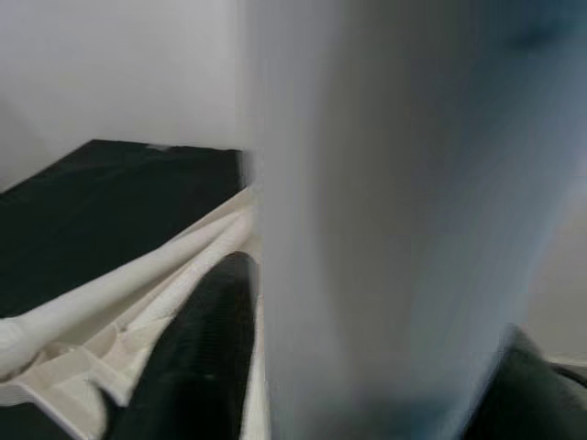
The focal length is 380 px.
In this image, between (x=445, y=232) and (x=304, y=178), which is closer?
(x=445, y=232)

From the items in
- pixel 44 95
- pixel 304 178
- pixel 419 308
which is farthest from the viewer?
pixel 44 95

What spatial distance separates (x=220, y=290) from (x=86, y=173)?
817 mm

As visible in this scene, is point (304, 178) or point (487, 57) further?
point (304, 178)

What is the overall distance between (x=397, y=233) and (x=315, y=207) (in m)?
0.03

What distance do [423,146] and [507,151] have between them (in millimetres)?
24

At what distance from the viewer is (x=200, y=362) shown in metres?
0.06

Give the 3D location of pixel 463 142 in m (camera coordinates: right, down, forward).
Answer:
(0.037, -0.017, 0.085)

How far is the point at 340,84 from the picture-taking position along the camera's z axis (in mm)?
113

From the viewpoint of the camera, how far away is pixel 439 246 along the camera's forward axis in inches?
3.19

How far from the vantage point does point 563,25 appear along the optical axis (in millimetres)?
93

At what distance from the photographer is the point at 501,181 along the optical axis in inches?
3.66

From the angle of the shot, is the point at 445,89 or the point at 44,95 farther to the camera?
the point at 44,95

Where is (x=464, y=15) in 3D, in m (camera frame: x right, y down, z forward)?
(0.038, -0.046, 0.085)

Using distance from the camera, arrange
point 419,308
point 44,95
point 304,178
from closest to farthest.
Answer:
point 419,308
point 304,178
point 44,95

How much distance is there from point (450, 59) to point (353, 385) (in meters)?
0.07

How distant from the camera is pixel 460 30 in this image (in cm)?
8.5

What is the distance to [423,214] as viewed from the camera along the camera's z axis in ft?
0.27

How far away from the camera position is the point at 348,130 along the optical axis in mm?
96

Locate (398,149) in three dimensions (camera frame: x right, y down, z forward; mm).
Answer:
(23, -16, 87)

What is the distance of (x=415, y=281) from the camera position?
0.257 ft

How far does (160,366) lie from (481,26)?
0.10 metres
